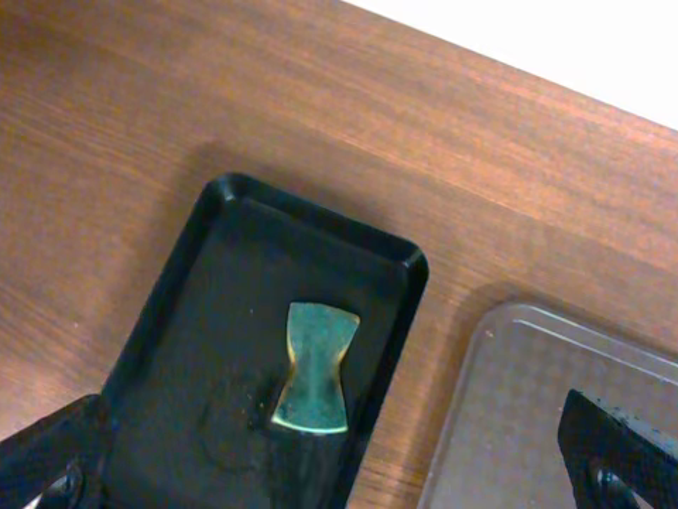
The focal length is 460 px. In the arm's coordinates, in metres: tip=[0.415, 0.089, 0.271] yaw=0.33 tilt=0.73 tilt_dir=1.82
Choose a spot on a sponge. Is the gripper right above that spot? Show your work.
Sponge: at (317, 369)
Where the gripper would land: (312, 392)
Gap right in the picture ≈ 0.003 m
Gap up in the picture ≈ 0.017 m
Picture right, in the arm's axes = (cos(yaw), sin(yaw)) = (cos(0.33), sin(0.33)) = (0.946, 0.324)
Picture up, in the arm's axes = (-sin(yaw), cos(yaw)) = (-0.324, 0.946)
Move = gap right × picture right + gap up × picture up = 0.003 × (0.946, 0.324) + 0.017 × (-0.324, 0.946) = (-0.003, 0.017) m
Target = tip + move = (0.415, 0.089) + (-0.003, 0.017) = (0.412, 0.106) m
Length of the move = √((-0.003)² + 0.017²) = 0.017 m
Lined up (within 0.02 m)? 0.017 < 0.02, so yes
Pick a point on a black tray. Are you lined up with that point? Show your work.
Black tray: at (170, 325)
Where the gripper would land: (312, 392)
Gap right in the picture ≈ -0.117 m
Gap up in the picture ≈ 0.051 m
Picture right, in the arm's axes = (cos(yaw), sin(yaw)) = (cos(0.33), sin(0.33)) = (0.946, 0.324)
Picture up, in the arm's axes = (-sin(yaw), cos(yaw)) = (-0.324, 0.946)
Move = gap right × picture right + gap up × picture up = -0.117 × (0.946, 0.324) + 0.051 × (-0.324, 0.946) = (-0.127, 0.010) m
Target = tip + move = (0.415, 0.089) + (-0.127, 0.010) = (0.288, 0.099) m
Length of the move = √((-0.127)² + 0.010²) = 0.127 m
Lined up (within 0.02 m)? 0.127 ≥ 0.02, so no
